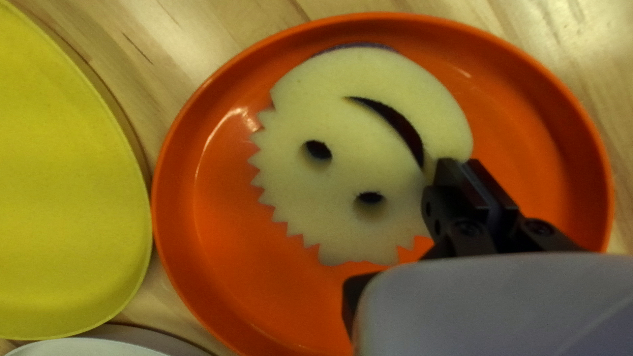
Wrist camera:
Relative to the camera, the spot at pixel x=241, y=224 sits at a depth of 22.8 centimetres.
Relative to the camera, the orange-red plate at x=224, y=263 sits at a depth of 24.1 centimetres.
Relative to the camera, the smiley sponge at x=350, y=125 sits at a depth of 15.0 centimetres.
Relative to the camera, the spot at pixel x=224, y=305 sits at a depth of 24.9 centimetres.
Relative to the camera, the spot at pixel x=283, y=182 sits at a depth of 17.1 centimetres.
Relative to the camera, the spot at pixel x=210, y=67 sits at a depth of 18.4 centimetres.
